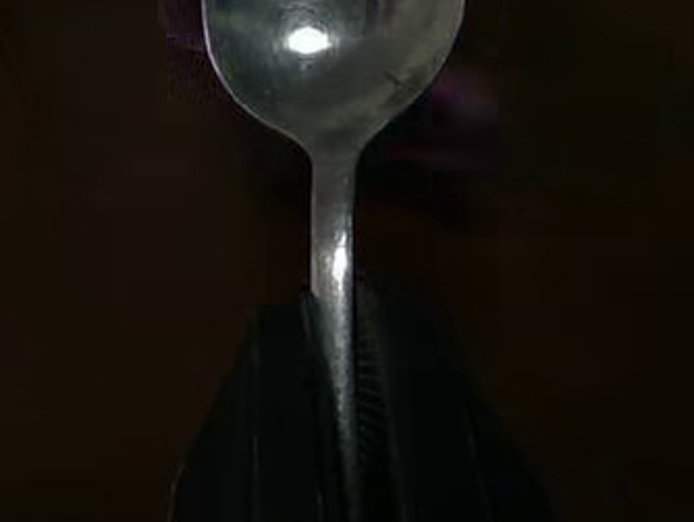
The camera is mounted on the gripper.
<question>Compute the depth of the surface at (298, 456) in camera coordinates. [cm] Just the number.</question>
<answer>7.5</answer>
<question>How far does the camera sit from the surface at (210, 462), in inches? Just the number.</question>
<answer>3.0</answer>
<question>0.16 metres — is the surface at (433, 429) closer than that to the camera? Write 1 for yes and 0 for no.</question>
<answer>1</answer>
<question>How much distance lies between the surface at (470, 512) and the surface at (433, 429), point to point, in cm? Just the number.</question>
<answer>0.9</answer>
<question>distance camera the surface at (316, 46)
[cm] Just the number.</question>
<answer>12.5</answer>
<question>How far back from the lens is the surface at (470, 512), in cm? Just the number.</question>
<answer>7.3</answer>
